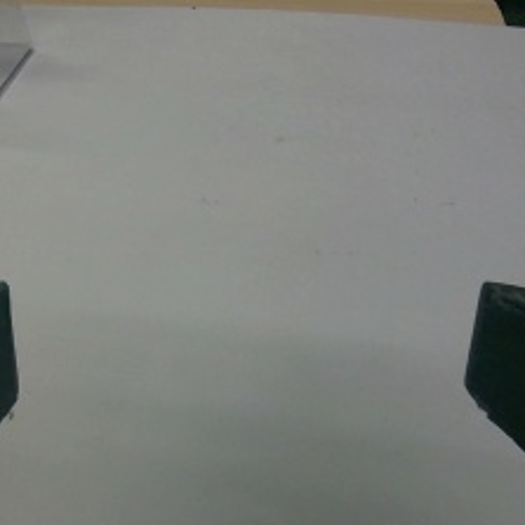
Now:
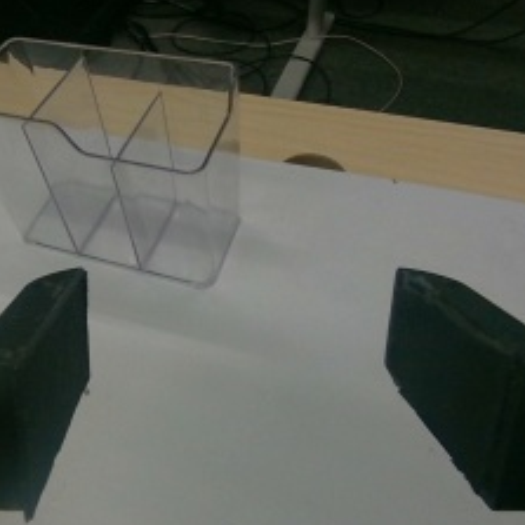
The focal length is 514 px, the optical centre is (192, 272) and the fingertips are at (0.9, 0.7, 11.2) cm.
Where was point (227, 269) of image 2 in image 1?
[13, 88]
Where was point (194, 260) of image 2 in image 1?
out of view
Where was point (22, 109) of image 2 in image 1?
out of view
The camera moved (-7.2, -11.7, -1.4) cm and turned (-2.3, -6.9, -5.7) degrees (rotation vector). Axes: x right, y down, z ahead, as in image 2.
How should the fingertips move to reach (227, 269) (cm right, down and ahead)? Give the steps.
Same point in image 1: (13, 88)
Lens distortion: small
Without the rotation = (13, 88) rotated by (2.3, 6.9, 5.7) degrees = (97, 57)
Disparity in y = 57 - 269 = -212 px
Pixels from centre = 57 - 272 = -215 px
Depth = (focal length * move down - pixels from centre * move ahead) / disparity = (514 * (-11.7) - (-215) * (-1.4)) / (-212) = (-6013.8 - 301) / (-212) = -6314.8 / (-212) = 29.8 cm
Right of the camera = (x - centre x) * depth / focal length = (227 - 192) * 29.8 / 514 = 2.0 cm
Down from the camera = (y - centre y) * depth / focal length = (269 - 272) * 29.8 / 514 = -0.2 cm
Offset = (right, down, depth) - fingertips = (2.0, -0.2, 29.8) - (0.9, 0.7, 11.2) = (1.1, -0.9, 18.6) cm
Between the fingers? no
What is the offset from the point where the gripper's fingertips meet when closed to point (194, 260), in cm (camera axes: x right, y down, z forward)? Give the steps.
Same point in image 1: out of view, so can't triangulate
Depth by eye: about 27.8 cm
Right of the camera = (x - centre x) * depth / focal length = (194 - 192) * 27.8 / 514 = 0.1 cm
Down from the camera = (y - centre y) * depth / focal length = (260 - 272) * 27.8 / 514 = -0.6 cm
Offset = (right, down, depth) - fingertips = (0.1, -0.6, 27.8) - (0.9, 0.7, 11.2) = (-0.8, -1.3, 16.6) cm
Between the fingers? no
